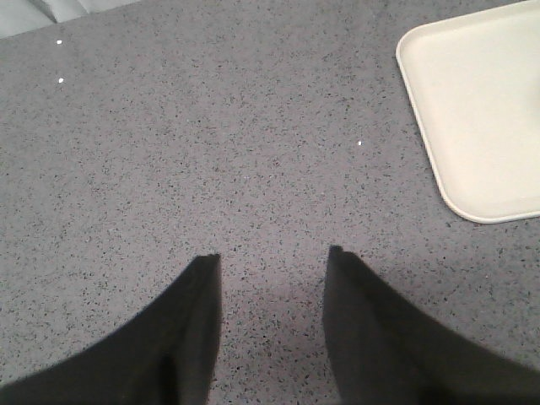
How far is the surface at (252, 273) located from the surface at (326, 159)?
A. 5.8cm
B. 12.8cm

B. 12.8cm

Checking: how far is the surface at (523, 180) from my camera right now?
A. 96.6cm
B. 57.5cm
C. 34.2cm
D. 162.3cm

C. 34.2cm

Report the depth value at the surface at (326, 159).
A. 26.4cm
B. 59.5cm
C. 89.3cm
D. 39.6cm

D. 39.6cm

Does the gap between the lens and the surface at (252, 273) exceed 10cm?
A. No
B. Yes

B. Yes

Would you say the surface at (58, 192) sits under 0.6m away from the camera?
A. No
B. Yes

B. Yes

